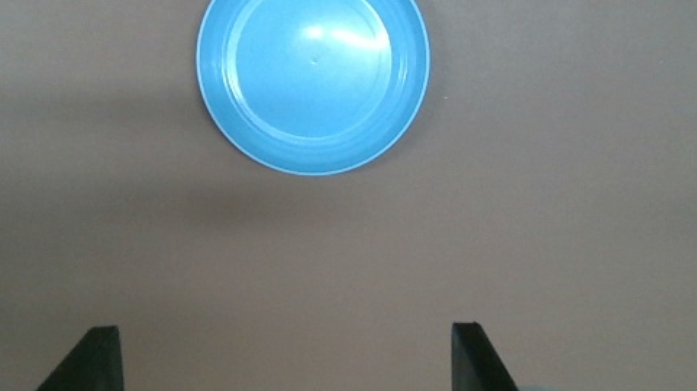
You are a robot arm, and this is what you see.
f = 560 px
The fingertips would draw even with the blue plate at x=313, y=60 after a forward move of 344mm.
The lateral and vertical move bringing the gripper in line with the blue plate at x=313, y=60 is 4mm right and 81mm up.
